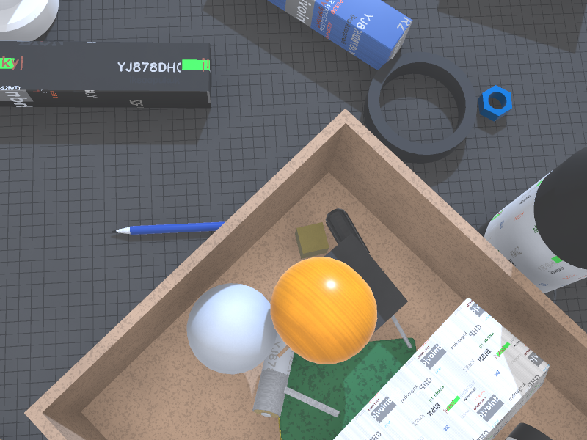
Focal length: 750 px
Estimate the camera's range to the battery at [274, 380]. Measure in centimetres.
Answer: Around 55.4 centimetres.
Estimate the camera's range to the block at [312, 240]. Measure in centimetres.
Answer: Around 61.8 centimetres.
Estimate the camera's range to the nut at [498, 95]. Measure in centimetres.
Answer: Around 68.0 centimetres.
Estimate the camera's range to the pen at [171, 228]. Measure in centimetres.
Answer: Around 63.2 centimetres.
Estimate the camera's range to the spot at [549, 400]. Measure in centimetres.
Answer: Around 62.1 centimetres.
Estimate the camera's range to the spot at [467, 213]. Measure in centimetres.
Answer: Around 65.8 centimetres.
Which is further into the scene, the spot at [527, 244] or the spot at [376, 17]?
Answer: The spot at [376, 17].
